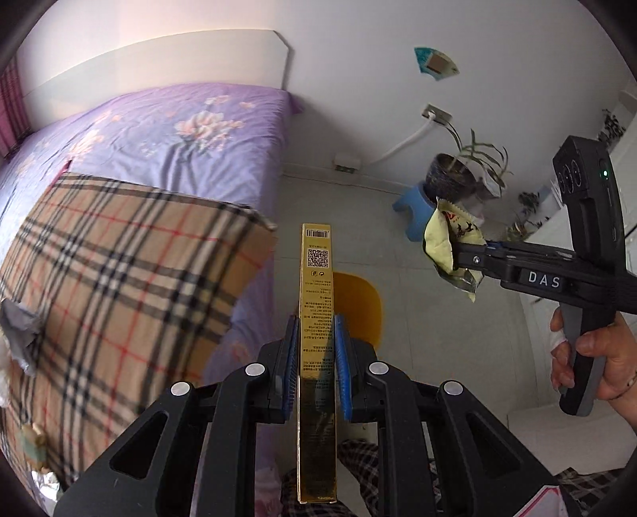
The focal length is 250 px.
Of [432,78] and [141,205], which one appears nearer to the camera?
[141,205]

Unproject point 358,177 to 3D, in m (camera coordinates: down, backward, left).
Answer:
(-0.480, -1.319, -0.232)

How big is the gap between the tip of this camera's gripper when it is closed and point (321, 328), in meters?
0.017

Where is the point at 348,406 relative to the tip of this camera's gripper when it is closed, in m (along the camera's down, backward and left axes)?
(0.009, 0.066, -0.010)

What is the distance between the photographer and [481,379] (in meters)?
0.928

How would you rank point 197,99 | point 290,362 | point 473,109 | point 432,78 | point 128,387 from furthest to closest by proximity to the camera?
point 473,109, point 432,78, point 197,99, point 128,387, point 290,362

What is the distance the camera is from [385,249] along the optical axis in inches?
46.51

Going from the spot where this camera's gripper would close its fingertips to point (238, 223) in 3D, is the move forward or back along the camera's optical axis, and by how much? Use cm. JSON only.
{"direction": "forward", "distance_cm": 5.7}

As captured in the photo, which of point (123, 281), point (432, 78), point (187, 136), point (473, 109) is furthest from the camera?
point (473, 109)

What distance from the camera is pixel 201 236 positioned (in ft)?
0.575

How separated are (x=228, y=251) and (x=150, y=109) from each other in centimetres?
99.6

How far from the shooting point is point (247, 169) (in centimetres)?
57.1

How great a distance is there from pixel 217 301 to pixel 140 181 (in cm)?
59.7

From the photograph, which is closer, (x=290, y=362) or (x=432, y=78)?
(x=290, y=362)

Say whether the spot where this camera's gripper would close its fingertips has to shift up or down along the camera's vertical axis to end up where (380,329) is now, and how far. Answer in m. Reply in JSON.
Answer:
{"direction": "down", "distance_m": 0.131}

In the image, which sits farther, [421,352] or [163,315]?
[421,352]

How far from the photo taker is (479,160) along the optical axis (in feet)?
2.866

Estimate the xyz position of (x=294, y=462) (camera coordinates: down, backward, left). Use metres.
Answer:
(0.681, -0.622, 0.078)

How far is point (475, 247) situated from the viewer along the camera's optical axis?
0.469 ft

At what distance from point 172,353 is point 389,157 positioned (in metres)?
1.336

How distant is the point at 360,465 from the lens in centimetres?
53.9

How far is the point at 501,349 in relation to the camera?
103.9 centimetres

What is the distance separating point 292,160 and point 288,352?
4.153 feet

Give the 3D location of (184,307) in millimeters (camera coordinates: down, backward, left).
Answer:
(31, -146, 89)

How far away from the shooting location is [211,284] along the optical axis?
0.162m

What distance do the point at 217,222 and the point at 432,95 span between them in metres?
1.180
